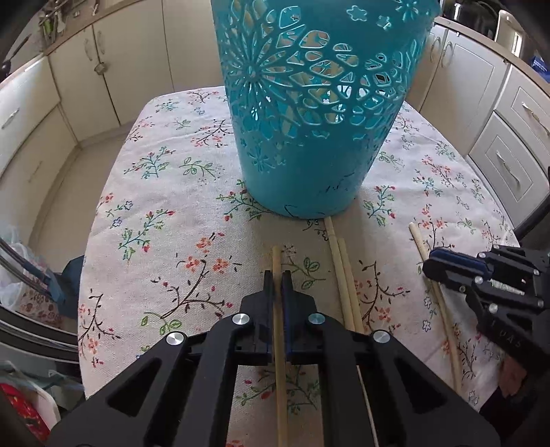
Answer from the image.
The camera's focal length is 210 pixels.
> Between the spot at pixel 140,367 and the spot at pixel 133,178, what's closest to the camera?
The spot at pixel 140,367.
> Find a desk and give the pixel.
164,240
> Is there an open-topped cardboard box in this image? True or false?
False.
